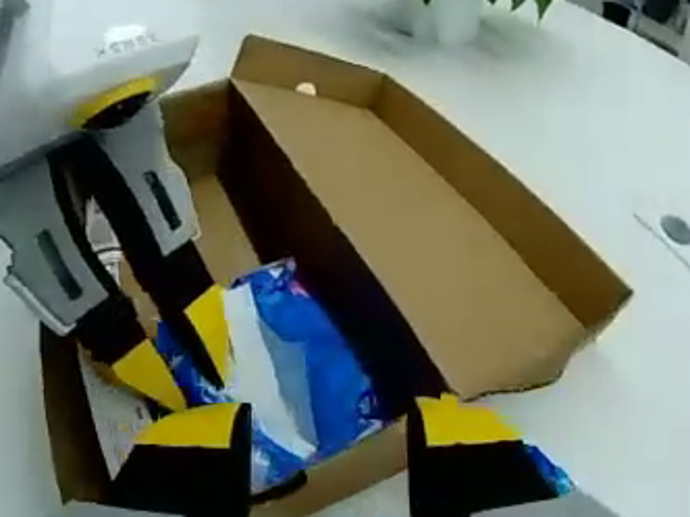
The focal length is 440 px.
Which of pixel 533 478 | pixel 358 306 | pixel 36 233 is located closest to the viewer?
pixel 533 478

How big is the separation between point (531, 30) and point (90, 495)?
0.844m

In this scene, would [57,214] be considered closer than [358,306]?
Yes

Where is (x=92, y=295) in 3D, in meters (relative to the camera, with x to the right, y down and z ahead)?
(-0.092, 0.016, 0.142)

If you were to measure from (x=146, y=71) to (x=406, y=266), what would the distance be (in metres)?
0.147

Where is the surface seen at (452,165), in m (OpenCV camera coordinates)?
(0.086, -0.073, 0.337)

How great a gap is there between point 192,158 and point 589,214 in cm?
35.0

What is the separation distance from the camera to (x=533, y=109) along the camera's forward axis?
463 mm

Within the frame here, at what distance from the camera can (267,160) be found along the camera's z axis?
28.1 centimetres

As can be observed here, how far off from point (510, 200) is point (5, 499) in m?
0.398

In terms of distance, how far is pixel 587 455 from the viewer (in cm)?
21.2

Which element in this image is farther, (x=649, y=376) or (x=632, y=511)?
(x=649, y=376)

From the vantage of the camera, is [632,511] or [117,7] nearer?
[117,7]

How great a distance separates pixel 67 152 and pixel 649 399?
1.137ft

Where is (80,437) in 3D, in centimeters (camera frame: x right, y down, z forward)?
(-11.4, 8.2, 15.6)

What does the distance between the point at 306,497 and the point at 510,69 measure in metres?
0.574

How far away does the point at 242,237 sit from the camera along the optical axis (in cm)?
32.3

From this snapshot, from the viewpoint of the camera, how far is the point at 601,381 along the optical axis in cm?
24.4

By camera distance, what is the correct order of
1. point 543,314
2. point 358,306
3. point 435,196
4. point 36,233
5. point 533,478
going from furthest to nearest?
point 435,196 → point 543,314 → point 358,306 → point 36,233 → point 533,478

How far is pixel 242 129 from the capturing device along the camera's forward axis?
1.034 ft

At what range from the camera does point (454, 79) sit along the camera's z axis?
1.657 ft

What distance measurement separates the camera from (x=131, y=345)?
153mm

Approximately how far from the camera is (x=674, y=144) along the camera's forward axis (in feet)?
1.405
